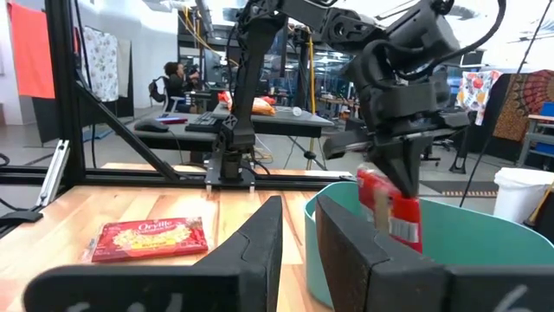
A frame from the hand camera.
The popcorn bag at (390, 208) is located 28.4 centimetres from the end effector's fingertips.
